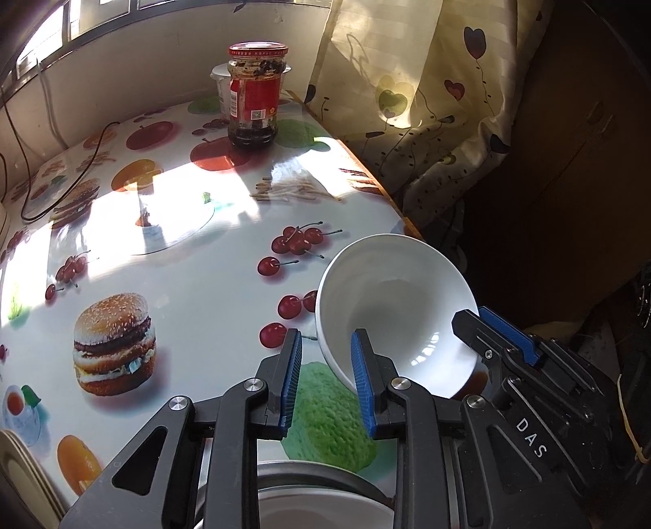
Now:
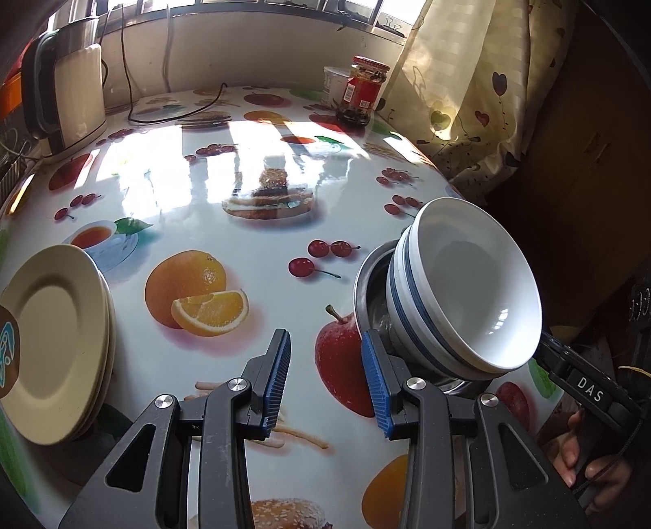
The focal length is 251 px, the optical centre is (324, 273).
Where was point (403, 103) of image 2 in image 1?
[339, 87]
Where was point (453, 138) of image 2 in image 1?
[414, 124]
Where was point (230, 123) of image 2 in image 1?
[93, 204]
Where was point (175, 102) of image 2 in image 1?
[62, 170]
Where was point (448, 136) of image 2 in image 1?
[406, 123]
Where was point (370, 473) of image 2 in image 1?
out of view
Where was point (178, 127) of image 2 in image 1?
[49, 227]
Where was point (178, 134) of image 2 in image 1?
[47, 242]
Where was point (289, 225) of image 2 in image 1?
[134, 402]
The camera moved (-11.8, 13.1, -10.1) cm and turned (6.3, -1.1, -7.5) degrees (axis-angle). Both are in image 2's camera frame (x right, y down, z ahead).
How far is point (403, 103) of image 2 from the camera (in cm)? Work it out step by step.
In image 1: (339, 87)
Lens distortion: too large to triangulate
Estimated depth ≈ 48.3 cm
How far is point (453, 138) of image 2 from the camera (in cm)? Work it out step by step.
In image 1: (414, 124)
Lens distortion: too large to triangulate
Estimated depth ≈ 48.7 cm
